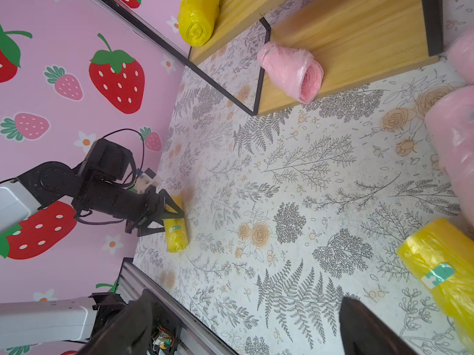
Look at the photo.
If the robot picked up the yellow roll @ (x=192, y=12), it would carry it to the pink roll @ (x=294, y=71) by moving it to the right in the frame.
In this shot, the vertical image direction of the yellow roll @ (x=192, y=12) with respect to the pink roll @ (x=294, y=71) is up.
